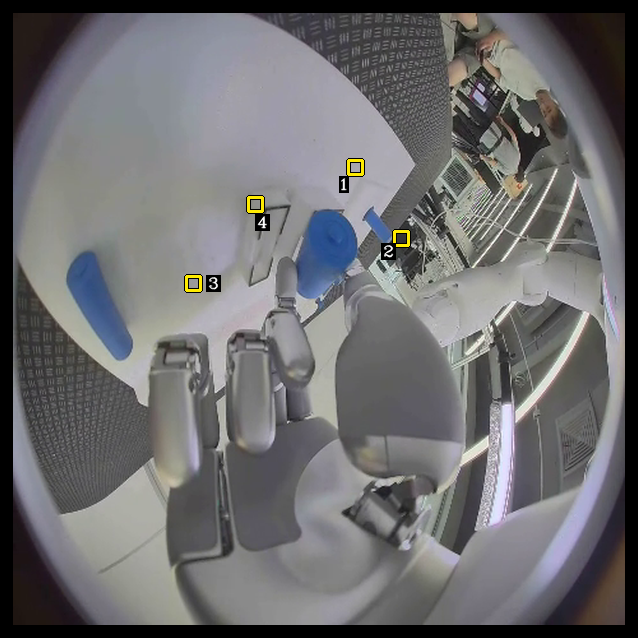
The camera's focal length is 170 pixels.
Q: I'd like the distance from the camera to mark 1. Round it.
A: about 12 centimetres
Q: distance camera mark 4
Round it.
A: about 8 centimetres
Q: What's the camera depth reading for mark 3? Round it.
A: about 9 centimetres
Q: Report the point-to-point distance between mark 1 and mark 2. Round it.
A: about 184 centimetres
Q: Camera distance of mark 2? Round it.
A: about 161 centimetres
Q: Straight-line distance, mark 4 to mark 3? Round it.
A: about 5 centimetres
